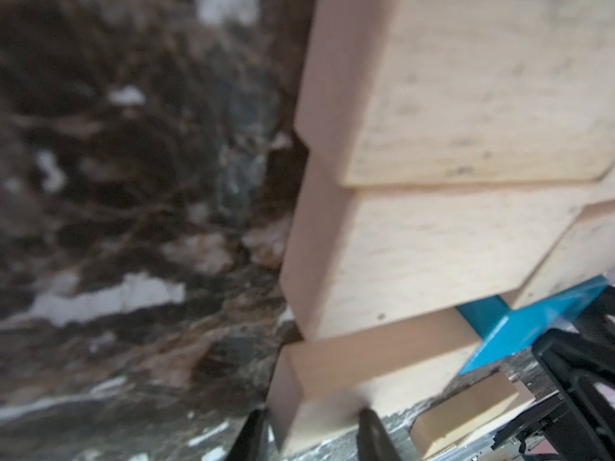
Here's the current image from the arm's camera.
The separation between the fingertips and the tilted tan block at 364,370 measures 0.028 m.
